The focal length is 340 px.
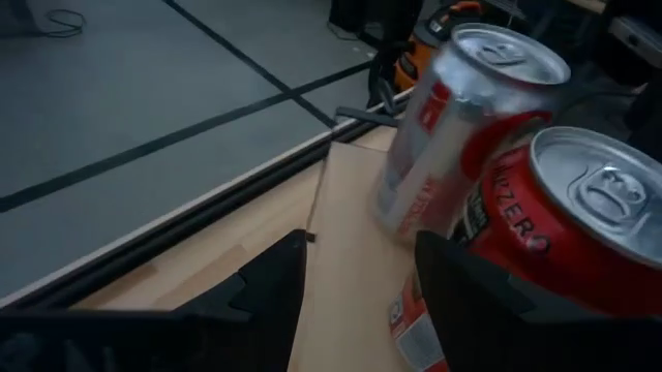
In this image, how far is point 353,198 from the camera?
0.24 meters

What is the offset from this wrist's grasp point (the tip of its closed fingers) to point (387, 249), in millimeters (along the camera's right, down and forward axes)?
(25, 20, 105)

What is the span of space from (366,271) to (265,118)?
68.13 inches

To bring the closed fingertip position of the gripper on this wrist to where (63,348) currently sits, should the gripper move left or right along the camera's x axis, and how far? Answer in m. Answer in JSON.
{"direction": "left", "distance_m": 0.039}

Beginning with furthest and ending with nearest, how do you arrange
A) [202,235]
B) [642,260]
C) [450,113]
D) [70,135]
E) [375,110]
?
[70,135] > [375,110] > [202,235] > [450,113] > [642,260]

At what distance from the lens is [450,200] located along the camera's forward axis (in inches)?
7.11

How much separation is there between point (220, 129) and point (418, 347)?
1710 millimetres

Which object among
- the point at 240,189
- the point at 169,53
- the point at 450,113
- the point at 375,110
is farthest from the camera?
the point at 169,53

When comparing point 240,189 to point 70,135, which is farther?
point 70,135

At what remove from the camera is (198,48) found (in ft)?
7.11

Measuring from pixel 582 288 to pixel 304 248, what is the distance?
0.07m

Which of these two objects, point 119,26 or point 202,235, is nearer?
point 202,235

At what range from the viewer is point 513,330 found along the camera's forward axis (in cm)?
5.9

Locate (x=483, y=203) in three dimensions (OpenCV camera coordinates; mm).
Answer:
(46, 4, 101)

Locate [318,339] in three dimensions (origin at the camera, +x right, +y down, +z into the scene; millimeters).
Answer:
(-8, 77, 170)

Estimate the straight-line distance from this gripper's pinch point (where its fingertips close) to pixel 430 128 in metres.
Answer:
0.08

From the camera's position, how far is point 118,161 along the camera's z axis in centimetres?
143.6

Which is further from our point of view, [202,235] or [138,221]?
[138,221]

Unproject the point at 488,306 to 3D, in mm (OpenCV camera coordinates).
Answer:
(31, 23, 66)

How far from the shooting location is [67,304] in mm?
285

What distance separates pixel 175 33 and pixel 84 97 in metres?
0.84

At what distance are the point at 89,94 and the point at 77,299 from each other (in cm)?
180.1

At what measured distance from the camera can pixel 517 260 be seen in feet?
0.30

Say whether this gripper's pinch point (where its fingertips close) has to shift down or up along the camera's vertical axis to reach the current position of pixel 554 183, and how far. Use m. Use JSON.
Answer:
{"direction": "up", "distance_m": 0.021}

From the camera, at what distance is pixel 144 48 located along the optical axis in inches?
80.25

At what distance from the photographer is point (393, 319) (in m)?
0.17

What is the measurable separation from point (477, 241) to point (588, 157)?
0.139 ft
